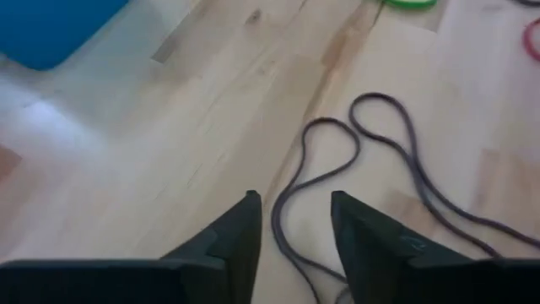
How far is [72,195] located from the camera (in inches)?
5.87

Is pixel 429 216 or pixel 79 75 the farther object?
pixel 79 75

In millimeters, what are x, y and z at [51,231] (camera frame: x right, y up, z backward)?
(-116, -40, -141)

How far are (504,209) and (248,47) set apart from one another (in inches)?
7.10

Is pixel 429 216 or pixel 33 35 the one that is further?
pixel 33 35

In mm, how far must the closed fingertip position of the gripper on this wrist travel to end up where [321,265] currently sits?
44

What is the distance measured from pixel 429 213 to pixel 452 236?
0.01 m

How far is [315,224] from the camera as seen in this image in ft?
0.47

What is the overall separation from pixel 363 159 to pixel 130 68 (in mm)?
163

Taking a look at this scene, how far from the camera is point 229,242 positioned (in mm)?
66

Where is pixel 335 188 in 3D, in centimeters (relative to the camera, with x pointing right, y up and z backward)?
(3.4, -1.9, -14.9)

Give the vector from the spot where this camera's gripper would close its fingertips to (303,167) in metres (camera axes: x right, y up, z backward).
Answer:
(0.007, 0.012, -0.045)

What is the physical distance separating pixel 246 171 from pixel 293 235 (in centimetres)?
4.3

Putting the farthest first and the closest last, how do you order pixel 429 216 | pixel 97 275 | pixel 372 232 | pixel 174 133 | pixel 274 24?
pixel 274 24 > pixel 174 133 > pixel 429 216 > pixel 372 232 > pixel 97 275

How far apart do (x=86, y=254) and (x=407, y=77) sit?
0.701 feet

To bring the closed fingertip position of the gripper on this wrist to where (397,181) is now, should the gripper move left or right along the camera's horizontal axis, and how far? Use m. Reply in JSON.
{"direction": "right", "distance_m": 0.059}

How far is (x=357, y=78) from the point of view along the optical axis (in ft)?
0.59

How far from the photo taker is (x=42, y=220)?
0.14 meters

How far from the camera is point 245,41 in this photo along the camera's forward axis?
193 millimetres

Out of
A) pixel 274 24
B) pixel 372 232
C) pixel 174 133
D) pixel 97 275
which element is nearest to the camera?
pixel 97 275

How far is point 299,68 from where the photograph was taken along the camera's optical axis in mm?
183

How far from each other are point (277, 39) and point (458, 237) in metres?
0.16

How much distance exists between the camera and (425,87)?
175 mm

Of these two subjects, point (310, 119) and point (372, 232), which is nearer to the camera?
point (372, 232)

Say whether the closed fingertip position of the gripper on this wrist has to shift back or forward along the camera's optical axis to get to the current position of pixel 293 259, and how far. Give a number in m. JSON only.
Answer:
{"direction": "forward", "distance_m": 0.025}

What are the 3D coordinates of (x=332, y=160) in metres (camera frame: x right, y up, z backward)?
(0.034, -0.003, -0.156)

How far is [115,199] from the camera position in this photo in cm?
14.8
